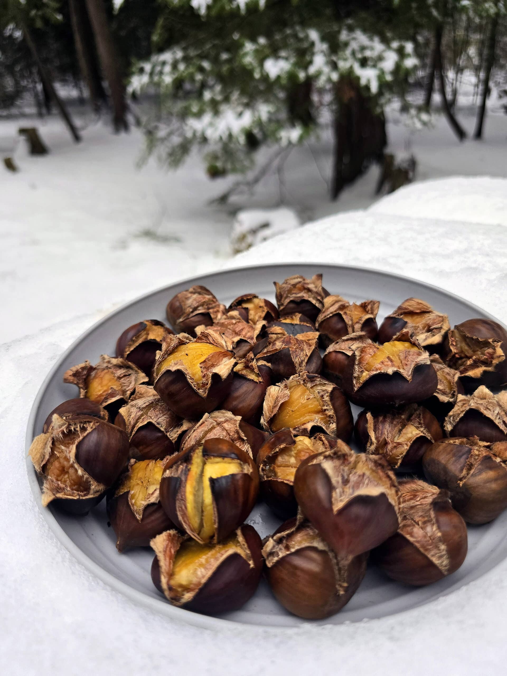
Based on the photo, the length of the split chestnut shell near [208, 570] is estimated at three centimetres.
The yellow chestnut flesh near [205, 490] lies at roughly twenty-one centimetres from the camera.
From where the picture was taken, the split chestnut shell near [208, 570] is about twenty centimetres away.
